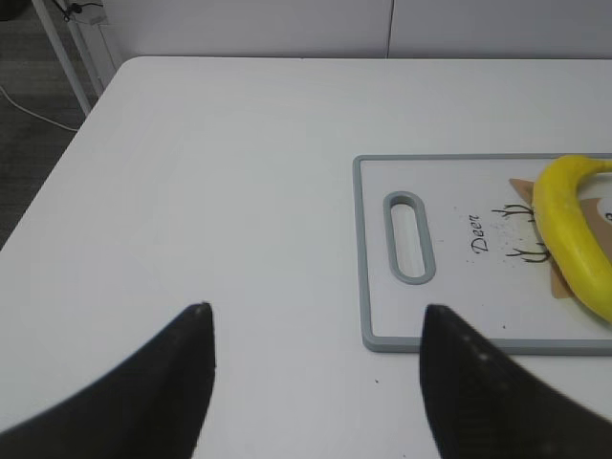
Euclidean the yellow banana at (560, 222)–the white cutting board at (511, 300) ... 0.080 meters
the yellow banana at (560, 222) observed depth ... 0.399 meters
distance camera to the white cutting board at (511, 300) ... 0.386 meters
